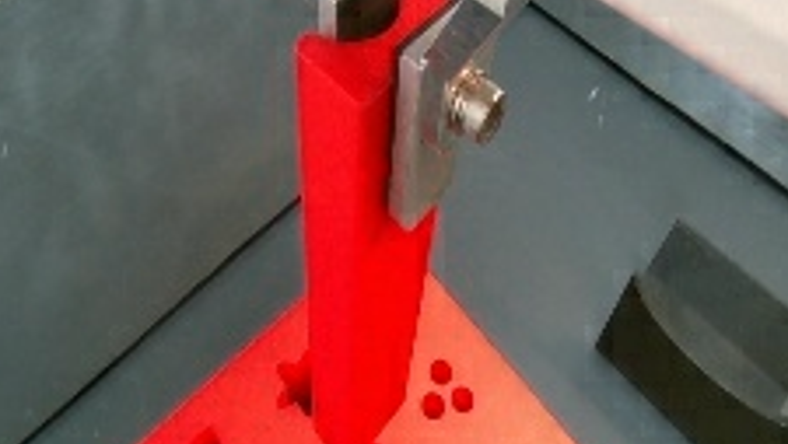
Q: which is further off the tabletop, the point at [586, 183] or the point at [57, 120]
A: The point at [57, 120].
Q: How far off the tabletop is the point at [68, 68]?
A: 6.3 inches.
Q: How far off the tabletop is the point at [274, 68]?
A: 3.5 inches.
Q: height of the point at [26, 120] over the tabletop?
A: 6.0 inches.
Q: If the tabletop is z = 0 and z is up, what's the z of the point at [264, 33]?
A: 4.4 inches.
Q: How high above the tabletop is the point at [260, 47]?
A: 4.2 inches.
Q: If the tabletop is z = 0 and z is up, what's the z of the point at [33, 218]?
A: 4.3 inches.
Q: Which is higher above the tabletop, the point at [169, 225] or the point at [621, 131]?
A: The point at [169, 225].
